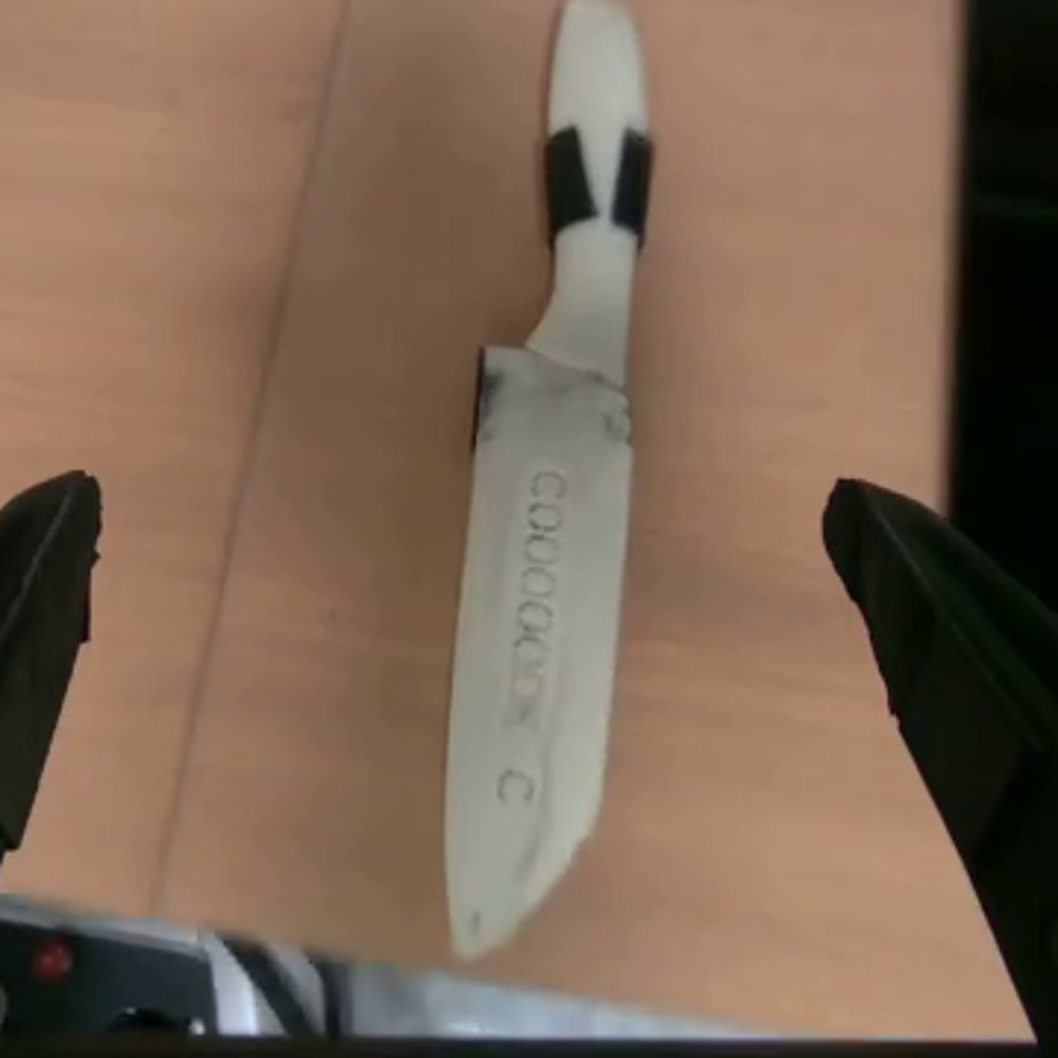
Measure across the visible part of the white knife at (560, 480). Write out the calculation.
True span ≈ 4.4 cm
Edge pixels: (474, 473), (630, 487)
Span in pixels = √((630 − 474)² + (487 − 473)²) = 157 px
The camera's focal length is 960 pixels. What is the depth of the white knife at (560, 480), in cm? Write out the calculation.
Depth = focal length × true span / span in pixels = 960 × 4.4 / 157 = 26.9 cm
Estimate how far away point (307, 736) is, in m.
0.269
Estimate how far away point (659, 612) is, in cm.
27.5
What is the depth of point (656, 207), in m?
0.310
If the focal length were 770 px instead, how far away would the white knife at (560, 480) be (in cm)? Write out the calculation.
Depth = focal length × true span / span in pixels = 770 × 4.4 / 157 = 21.6 cm
